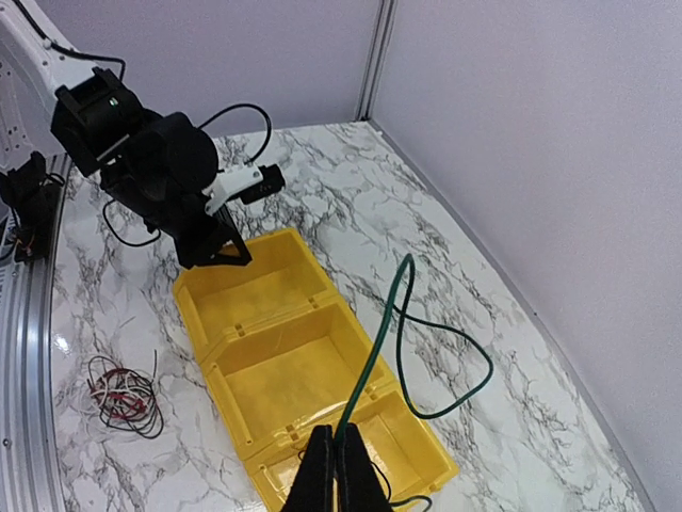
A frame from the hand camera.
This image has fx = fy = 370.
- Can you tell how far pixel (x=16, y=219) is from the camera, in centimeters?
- The distance from the camera to pixel (x=16, y=219) is 46.8 cm.
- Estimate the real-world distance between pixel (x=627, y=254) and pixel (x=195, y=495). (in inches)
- The Euclidean distance from pixel (x=627, y=254) to pixel (x=195, y=495) measures 24.0 in.
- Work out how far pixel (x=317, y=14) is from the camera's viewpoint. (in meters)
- From where the picture was taken, pixel (x=317, y=14) is about 0.687 m away.
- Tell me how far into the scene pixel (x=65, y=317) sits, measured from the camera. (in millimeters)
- Pixel (x=65, y=317) sits 418 mm from the camera.
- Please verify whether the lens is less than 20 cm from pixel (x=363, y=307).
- Nope.
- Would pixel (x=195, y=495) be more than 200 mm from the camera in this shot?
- Yep.
